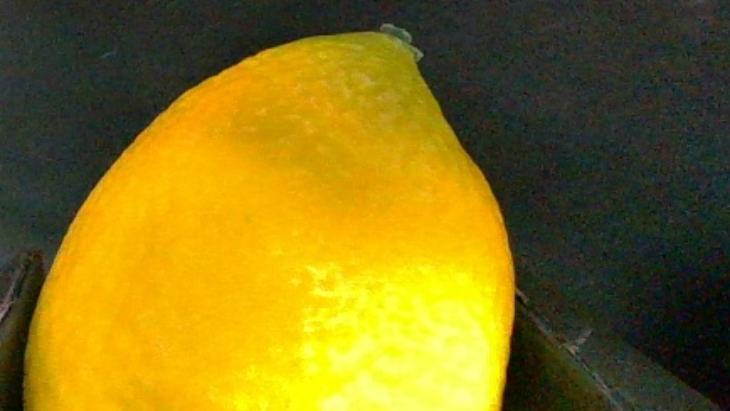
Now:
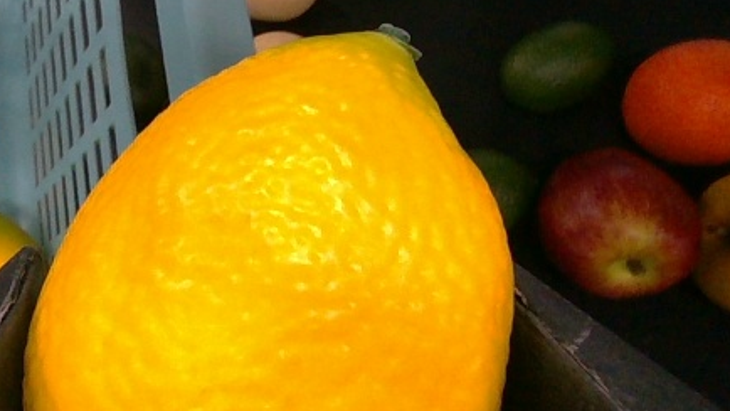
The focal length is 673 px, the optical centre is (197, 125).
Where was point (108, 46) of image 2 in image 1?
out of view
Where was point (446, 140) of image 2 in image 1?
moved
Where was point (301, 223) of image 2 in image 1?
moved
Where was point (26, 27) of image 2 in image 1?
out of view
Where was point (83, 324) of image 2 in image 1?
moved
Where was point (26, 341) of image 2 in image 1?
on the gripper
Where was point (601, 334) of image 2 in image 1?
on the gripper
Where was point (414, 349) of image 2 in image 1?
moved
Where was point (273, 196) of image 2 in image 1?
moved
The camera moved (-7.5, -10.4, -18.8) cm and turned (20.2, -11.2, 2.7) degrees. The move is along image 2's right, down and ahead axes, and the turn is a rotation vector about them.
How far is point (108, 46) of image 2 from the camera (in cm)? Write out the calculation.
Match in image 1: out of view, so can't triangulate
Depth ~ 22.5 cm
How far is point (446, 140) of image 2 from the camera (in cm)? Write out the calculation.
Match in image 1: it moved, so can't triangulate
Depth ~ 7.8 cm
